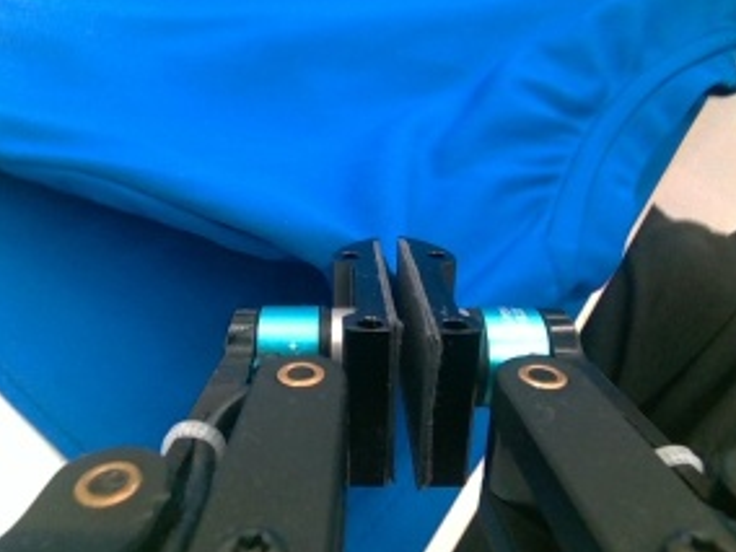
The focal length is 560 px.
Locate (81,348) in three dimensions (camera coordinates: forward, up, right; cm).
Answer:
(13.3, -1.8, -7.0)

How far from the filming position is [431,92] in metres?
0.199

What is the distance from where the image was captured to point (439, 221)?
16.9 centimetres

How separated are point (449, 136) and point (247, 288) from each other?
0.084 m

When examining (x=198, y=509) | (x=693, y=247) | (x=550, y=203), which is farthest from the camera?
(x=693, y=247)

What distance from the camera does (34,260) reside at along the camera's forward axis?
0.474 ft

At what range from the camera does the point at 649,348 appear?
0.341 m

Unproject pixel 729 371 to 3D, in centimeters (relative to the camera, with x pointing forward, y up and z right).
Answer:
(32.4, -5.4, 20.3)

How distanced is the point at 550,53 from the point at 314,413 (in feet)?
0.639

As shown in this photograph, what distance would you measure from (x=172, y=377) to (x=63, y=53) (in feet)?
0.362

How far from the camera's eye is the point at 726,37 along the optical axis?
0.248m

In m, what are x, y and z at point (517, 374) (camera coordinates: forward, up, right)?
(0.075, -0.013, 0.019)

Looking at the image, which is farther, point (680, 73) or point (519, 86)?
point (680, 73)

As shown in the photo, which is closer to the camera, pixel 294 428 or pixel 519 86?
pixel 294 428

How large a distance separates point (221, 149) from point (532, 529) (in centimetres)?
13.6

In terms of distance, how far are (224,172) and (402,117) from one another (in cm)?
6.5

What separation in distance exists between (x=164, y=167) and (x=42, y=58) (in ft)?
0.191

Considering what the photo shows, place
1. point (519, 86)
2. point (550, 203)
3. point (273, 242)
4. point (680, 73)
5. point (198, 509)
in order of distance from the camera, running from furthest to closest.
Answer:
point (680, 73), point (519, 86), point (550, 203), point (273, 242), point (198, 509)

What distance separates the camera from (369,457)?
0.290 ft

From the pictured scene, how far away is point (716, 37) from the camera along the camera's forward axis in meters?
0.247

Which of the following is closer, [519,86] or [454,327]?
[454,327]

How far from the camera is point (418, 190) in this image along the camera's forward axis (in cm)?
17.3

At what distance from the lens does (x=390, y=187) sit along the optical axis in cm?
17.0
